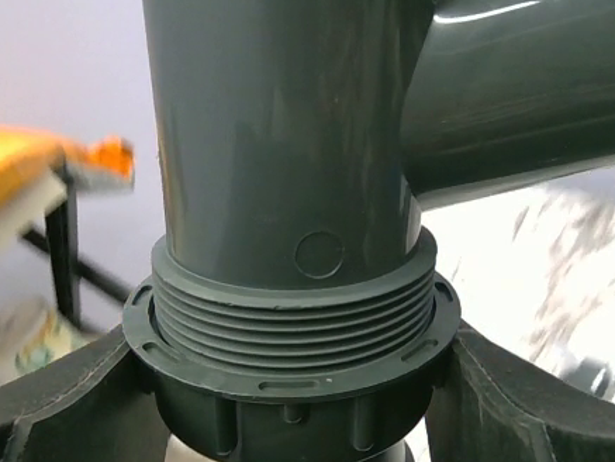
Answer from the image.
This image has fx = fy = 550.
Estimate the true distance between the spot at pixel (496, 409) and the spot at pixel (277, 350). Answer in centimetres.
3.6 centimetres
How much distance lies between the spot at pixel (293, 116) and the spot at pixel (598, 420), point to point in centimetres?
5.9 centimetres
Checking: how far is the spot at pixel (455, 166) from the spot at pixel (332, 61) in centimetres?
3.1 centimetres
Is the distance from the camera to the spot at pixel (598, 420) greater than the distance to the spot at pixel (277, 350)?
No
